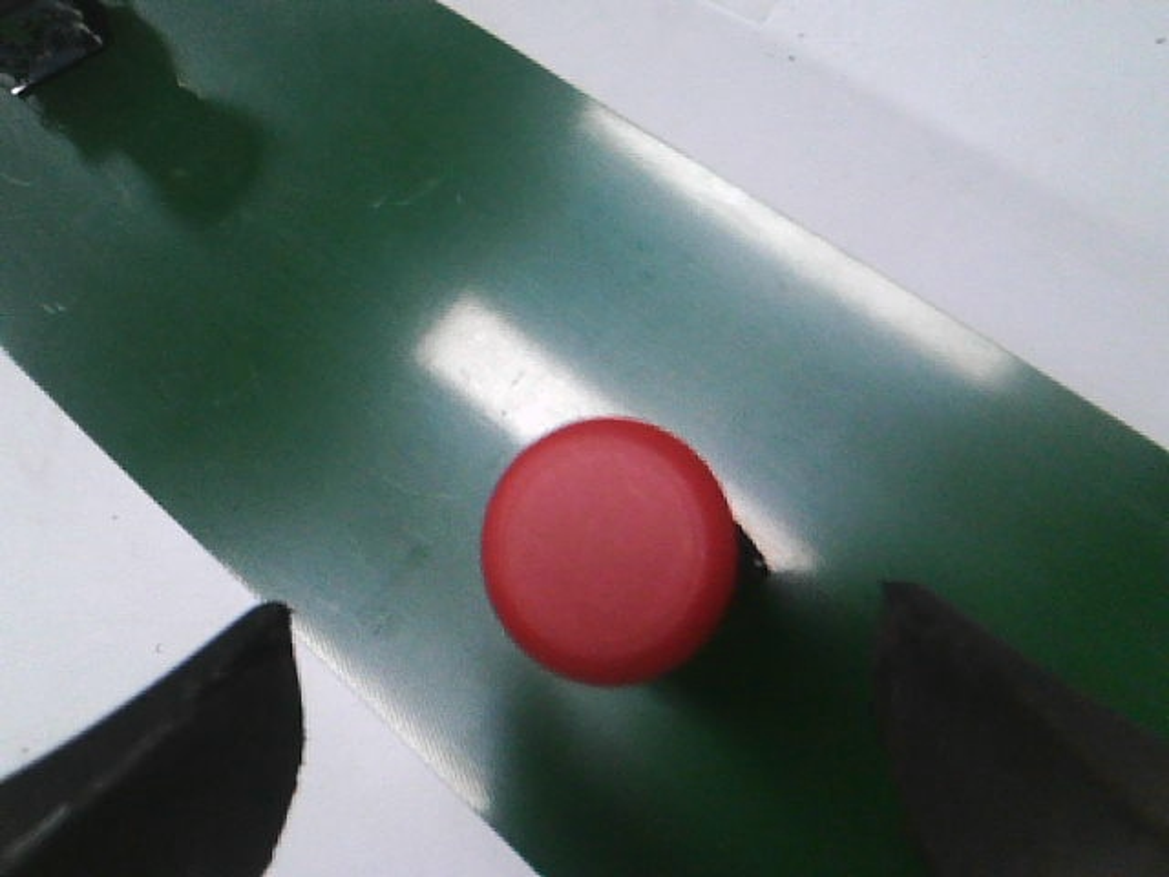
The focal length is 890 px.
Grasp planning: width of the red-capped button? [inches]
1.3
